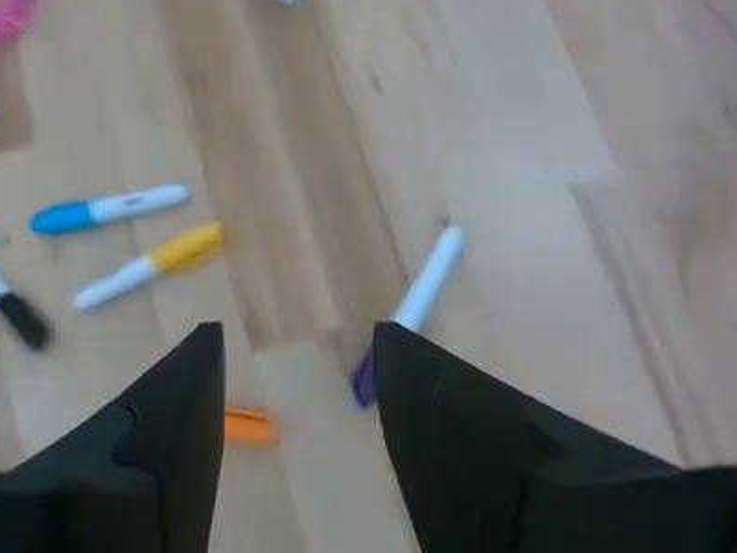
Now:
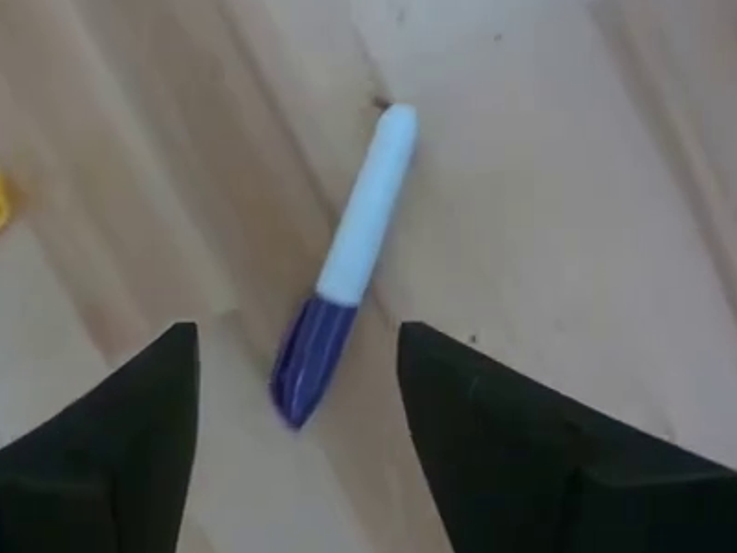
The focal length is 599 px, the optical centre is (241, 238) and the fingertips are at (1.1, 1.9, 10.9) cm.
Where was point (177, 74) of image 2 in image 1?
[333, 192]
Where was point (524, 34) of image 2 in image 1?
[530, 197]
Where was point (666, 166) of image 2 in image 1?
[612, 286]
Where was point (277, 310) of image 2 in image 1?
[365, 333]
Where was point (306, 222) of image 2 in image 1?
[391, 283]
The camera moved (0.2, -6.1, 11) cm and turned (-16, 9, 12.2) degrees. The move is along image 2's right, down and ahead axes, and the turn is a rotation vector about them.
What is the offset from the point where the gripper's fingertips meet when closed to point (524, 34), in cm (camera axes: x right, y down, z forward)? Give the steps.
Same point in image 1: (530, 197)
Lens distortion: small
With the camera's turn undone = (530, 197) rotated by (16, -9, -12.2) degrees = (405, -23)
Parallax in x = 405 - 524 = -119 px
Pixels from centre = 405 - 241 = 164 px
Depth = (focal length * move right - pixels from centre * move ahead) / parallax = (599 * 0.2 - 164 * 11) / (-119) = (119.8 - 1804) / (-119) = -1684.2 / (-119) = 14.2 cm
Right of the camera = (x - centre x) * depth / focal length = (524 - 241) * 14.2 / 599 = 6.7 cm
Down from the camera = (y - centre y) * depth / focal length = (34 - 238) * 14.2 / 599 = -4.8 cm
From the fingertips = (right, down, depth) - fingertips = (6.7, -4.8, 14.2) - (1.1, 1.9, 10.9) = (5.6, -6.7, 3.3) cm
If I closed now, would that point be between the fingertips? no
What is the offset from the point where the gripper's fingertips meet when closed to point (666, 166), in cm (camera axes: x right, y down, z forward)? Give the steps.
Same point in image 1: (612, 286)
Lens distortion: small
With the camera's turn undone = (612, 286) rotated by (16, -9, -12.2) degrees = (487, 54)
Parallax in x = 487 - 666 = -179 px
Pixels from centre = 487 - 241 = 246 px
Depth = (focal length * move right - pixels from centre * move ahead) / parallax = (599 * 0.2 - 246 * 11) / (-179) = (119.8 - 2706) / (-179) = -2586.2 / (-179) = 14.4 cm
Right of the camera = (x - centre x) * depth / focal length = (666 - 241) * 14.4 / 599 = 10.2 cm
Down from the camera = (y - centre y) * depth / focal length = (166 - 238) * 14.4 / 599 = -1.7 cm
From the fingertips = (right, down, depth) - fingertips = (10.2, -1.7, 14.4) - (1.1, 1.9, 10.9) = (9.1, -3.6, 3.5) cm
If I closed now, would that point be between the fingertips? no
